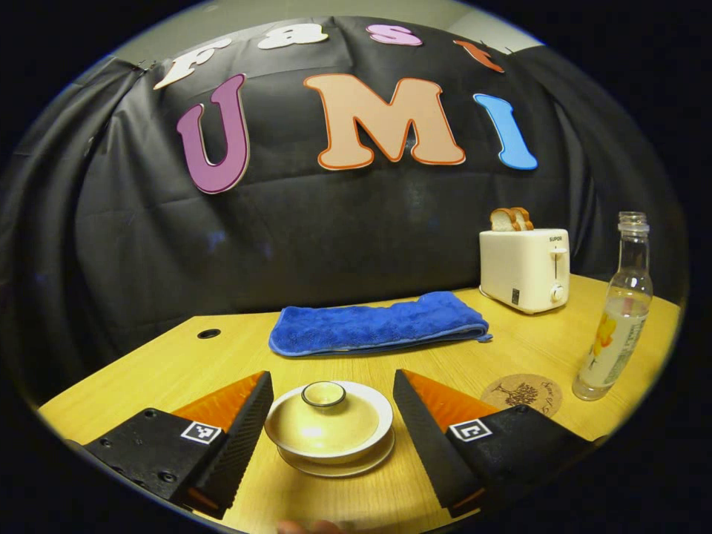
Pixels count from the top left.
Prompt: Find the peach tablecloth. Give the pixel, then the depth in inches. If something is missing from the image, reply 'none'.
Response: none

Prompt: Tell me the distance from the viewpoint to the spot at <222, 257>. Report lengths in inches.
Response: ~19.4 in

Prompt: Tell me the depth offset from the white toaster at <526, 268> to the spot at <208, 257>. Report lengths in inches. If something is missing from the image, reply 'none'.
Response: ~6.2 in

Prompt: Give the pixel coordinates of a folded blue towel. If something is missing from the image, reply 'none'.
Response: <377, 328>

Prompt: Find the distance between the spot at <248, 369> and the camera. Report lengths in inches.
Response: ~10.9 in

